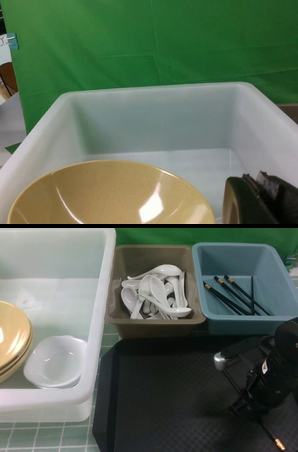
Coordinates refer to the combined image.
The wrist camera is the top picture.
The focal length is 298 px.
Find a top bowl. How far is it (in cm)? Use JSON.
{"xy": [110, 202], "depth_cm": 42.0}
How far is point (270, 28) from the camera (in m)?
0.61
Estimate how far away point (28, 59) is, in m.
0.66
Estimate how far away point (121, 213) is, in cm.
41.3
